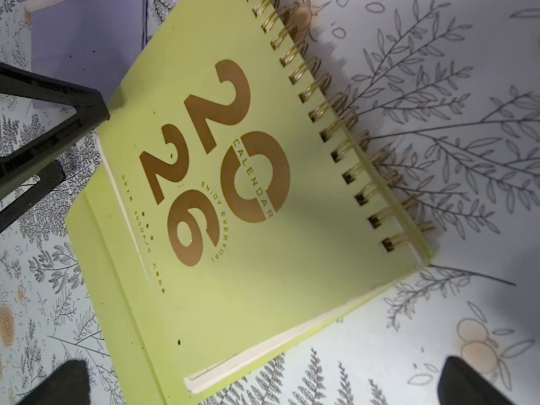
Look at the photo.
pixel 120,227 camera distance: 21.2 cm.
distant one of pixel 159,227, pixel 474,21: Pixel 159,227.
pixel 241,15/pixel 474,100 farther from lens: Pixel 241,15.
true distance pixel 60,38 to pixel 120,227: 15.4 cm.
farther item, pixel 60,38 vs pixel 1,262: Pixel 1,262.
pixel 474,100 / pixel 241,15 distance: 9.8 cm.
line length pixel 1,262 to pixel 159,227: 27.2 cm.
